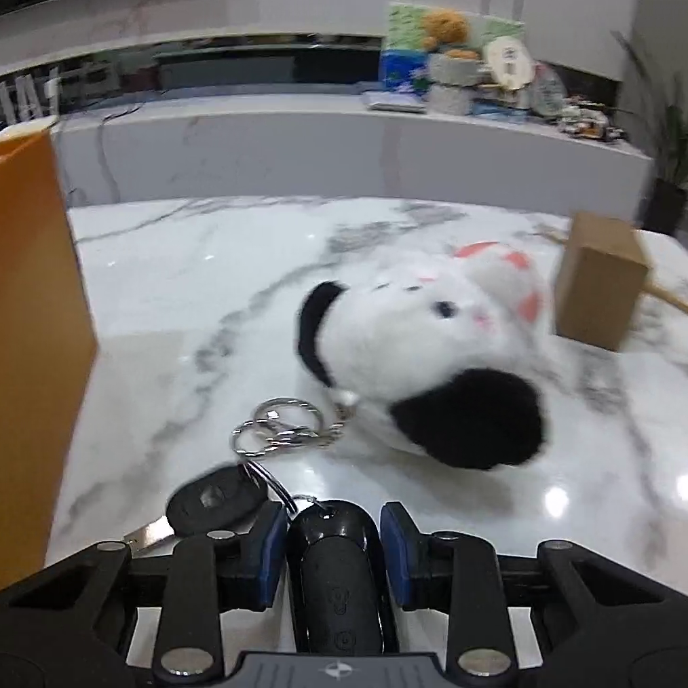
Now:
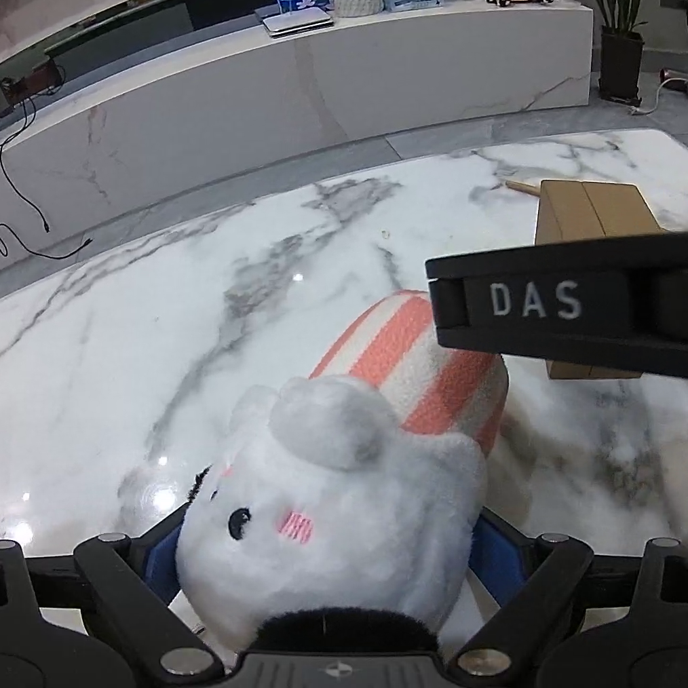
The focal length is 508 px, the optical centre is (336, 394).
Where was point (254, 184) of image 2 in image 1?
hidden
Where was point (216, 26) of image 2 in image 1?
[318, 85]
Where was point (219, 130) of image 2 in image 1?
[297, 176]
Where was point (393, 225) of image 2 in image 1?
[458, 234]
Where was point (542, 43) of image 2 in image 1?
[598, 179]
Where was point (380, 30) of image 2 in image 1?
[462, 129]
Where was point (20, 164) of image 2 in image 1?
[115, 140]
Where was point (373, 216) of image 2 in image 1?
[443, 226]
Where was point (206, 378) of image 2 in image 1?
[307, 277]
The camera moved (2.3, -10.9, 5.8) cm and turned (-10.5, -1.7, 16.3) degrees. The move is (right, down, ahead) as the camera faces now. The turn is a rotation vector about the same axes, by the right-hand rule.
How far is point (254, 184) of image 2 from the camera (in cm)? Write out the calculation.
In image 1: hidden, so can't triangulate
Depth by eye ≈ 109.5 cm
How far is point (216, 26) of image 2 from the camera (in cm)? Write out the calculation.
In image 1: (318, 85)
Lens distortion: too large to triangulate
Depth by eye ≈ 104.3 cm
